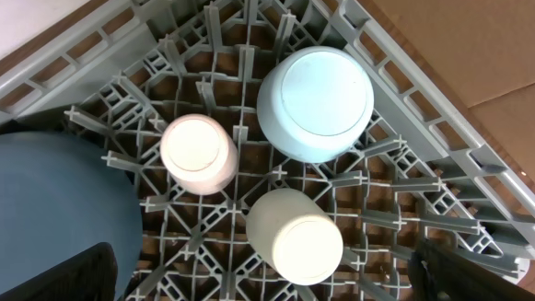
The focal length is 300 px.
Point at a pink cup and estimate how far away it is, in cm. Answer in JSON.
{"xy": [199, 152], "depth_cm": 24.7}
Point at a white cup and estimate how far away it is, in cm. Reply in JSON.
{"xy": [295, 237], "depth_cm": 22.7}
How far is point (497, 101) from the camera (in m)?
0.347
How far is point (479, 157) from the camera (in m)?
0.290
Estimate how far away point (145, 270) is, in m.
0.323
